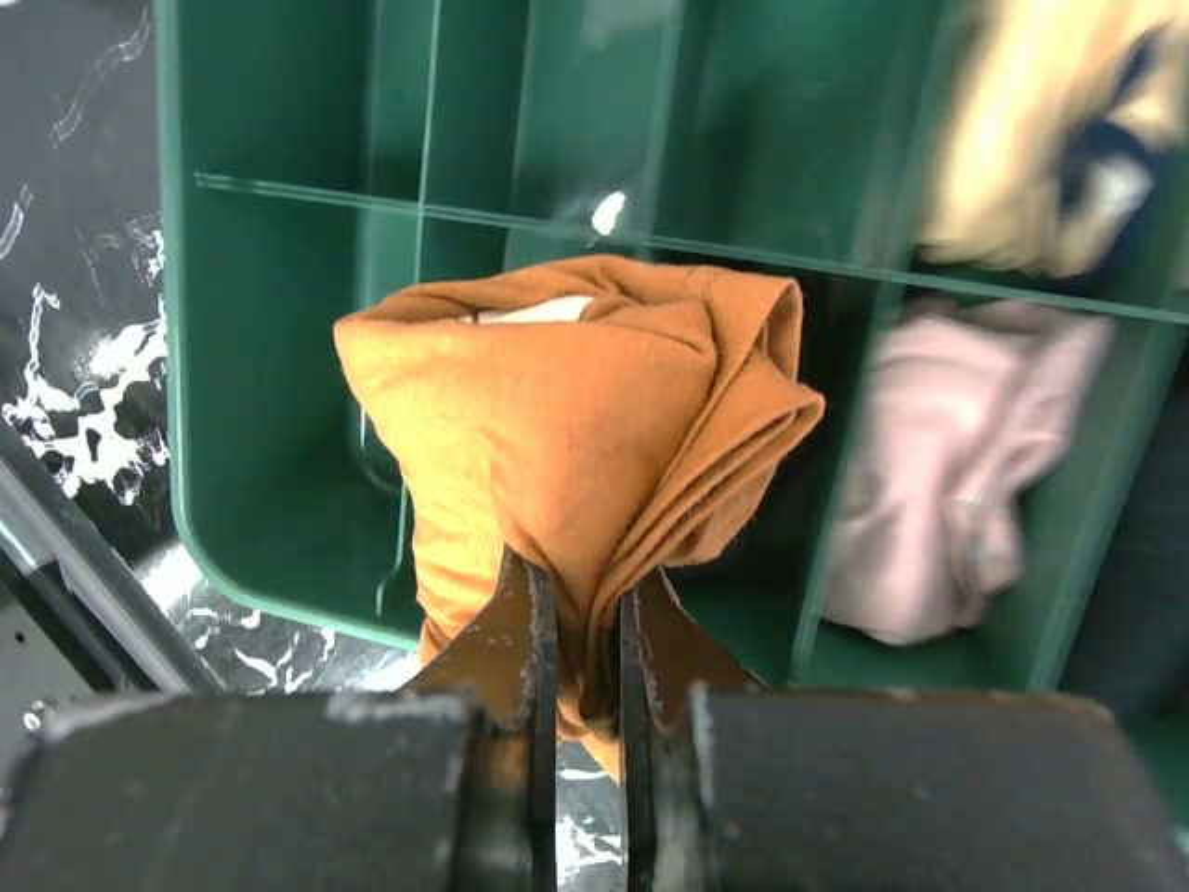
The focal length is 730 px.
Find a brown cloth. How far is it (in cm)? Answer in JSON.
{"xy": [614, 441], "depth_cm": 10.5}
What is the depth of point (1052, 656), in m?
0.189
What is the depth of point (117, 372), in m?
0.308
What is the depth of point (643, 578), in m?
0.113
